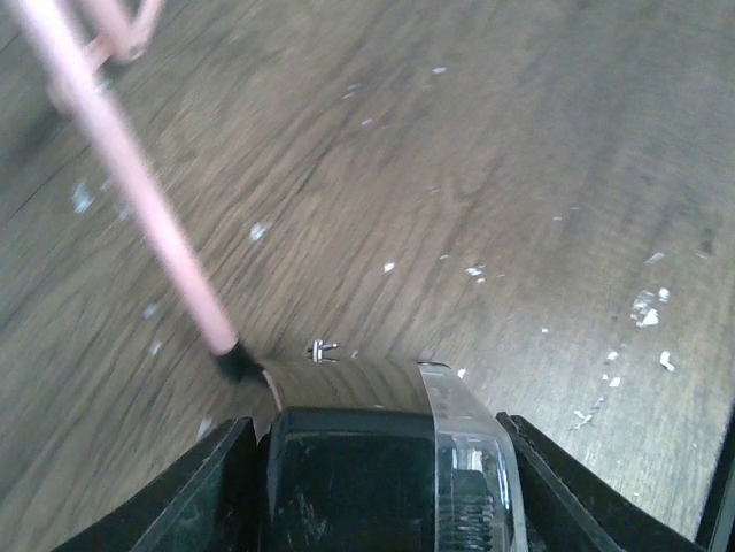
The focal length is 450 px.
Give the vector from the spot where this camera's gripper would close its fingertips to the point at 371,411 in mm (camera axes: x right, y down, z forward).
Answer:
(-1, -12, -17)

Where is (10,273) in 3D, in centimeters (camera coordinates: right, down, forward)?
(-21.5, -0.4, 26.5)

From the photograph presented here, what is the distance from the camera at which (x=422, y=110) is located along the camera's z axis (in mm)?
315

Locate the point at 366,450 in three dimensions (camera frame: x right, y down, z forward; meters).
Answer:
(-0.001, 0.028, 0.074)

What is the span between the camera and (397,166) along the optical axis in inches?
11.89

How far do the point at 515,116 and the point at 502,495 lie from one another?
0.301m

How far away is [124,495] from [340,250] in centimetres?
18.0

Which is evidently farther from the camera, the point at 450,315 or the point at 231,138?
the point at 231,138

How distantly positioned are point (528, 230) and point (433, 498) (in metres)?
0.251

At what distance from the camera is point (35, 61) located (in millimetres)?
306

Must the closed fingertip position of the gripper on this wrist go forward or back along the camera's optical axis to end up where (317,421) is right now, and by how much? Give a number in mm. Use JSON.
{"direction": "back", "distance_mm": 19}

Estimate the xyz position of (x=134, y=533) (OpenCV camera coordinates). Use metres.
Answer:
(-0.028, 0.030, 0.053)

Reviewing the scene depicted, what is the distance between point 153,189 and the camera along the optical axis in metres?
0.180

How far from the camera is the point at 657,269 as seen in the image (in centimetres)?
29.5

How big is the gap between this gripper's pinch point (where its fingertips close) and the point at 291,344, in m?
0.177

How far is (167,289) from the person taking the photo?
269 mm

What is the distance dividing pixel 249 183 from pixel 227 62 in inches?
3.81

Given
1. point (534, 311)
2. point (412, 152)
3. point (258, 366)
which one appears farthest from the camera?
point (412, 152)

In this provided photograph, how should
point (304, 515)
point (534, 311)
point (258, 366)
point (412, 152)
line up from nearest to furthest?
point (304, 515) < point (258, 366) < point (534, 311) < point (412, 152)

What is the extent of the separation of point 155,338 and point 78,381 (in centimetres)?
4.7

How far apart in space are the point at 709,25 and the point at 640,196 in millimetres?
173

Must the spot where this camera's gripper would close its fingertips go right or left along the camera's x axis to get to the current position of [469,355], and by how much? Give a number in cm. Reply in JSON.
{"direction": "right", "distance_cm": 5.8}

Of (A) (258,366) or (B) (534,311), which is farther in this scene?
(B) (534,311)

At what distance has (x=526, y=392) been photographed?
0.267 meters

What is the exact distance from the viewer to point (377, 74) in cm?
32.1

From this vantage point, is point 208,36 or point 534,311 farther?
point 208,36

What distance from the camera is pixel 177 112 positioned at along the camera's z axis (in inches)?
11.89
